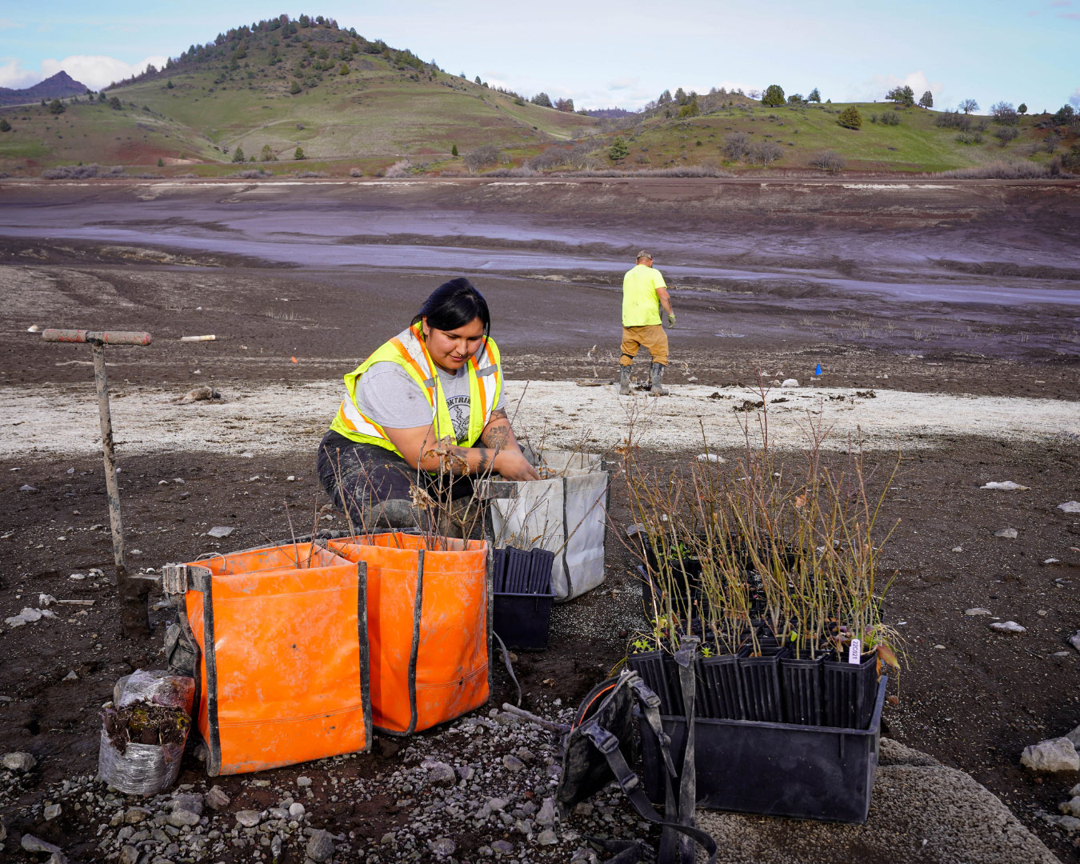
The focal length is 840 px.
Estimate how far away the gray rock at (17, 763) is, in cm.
244.3
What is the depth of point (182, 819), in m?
2.234
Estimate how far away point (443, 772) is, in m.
2.496
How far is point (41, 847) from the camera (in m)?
2.109
